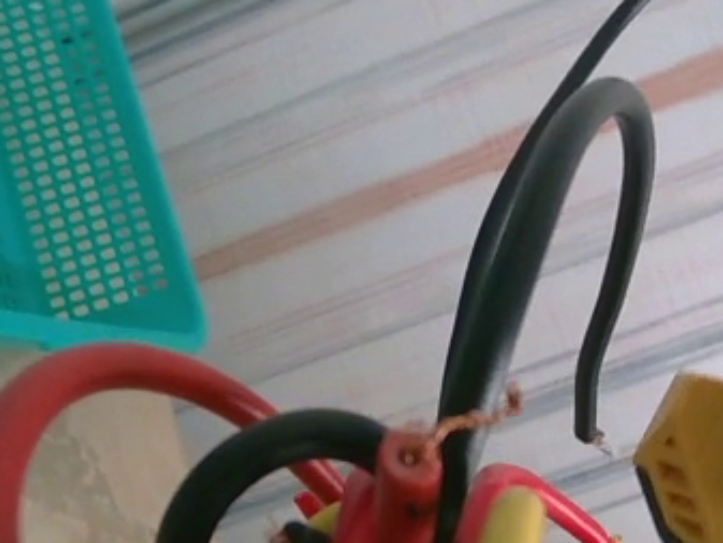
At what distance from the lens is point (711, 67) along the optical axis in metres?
0.744

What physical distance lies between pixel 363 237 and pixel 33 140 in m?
0.307

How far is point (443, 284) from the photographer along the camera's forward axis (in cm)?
76.8

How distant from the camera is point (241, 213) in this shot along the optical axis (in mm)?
809

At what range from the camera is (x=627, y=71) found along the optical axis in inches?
29.77

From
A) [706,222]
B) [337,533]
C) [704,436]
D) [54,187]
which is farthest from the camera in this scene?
[706,222]

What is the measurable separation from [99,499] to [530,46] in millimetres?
535

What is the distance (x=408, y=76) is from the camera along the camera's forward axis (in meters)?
0.793

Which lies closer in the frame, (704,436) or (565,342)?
(704,436)

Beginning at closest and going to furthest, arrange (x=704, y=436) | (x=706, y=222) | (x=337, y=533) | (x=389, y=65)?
1. (x=337, y=533)
2. (x=704, y=436)
3. (x=706, y=222)
4. (x=389, y=65)

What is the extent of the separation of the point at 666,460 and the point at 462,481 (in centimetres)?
18.4

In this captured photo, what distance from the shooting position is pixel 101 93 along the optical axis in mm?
596

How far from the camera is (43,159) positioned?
1.932ft

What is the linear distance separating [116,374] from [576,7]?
76.6 cm

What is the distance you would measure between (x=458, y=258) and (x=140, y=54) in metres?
0.376

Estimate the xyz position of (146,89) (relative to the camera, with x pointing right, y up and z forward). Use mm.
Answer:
(-211, 180, 839)

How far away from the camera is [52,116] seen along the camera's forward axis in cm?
59.4

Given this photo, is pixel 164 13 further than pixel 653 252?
Yes

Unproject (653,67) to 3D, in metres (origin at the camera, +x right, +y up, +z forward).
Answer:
(0.265, 0.185, 0.753)

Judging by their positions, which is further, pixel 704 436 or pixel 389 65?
pixel 389 65

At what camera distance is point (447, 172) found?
2.551ft

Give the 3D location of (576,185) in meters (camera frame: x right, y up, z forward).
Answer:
(0.195, 0.078, 0.754)
